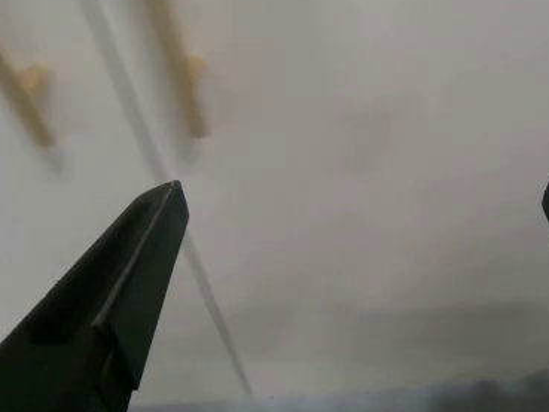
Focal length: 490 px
The distance between the lens and the spot at (478, 333) is 54.4 cm.
The spot at (237, 411) has a depth from the camera of 79.0 cm.
From the look of it, the spot at (424, 104) is 28.8 cm from the camera.
From the look of it, the spot at (70, 55) is 27.0 cm from the camera.
The spot at (378, 110) appears at a camera distance of 29.2 cm.
The spot at (362, 20) sits 24.7 cm from the camera.
The estimated depth of the spot at (57, 253) from the camera is 41.8 cm.
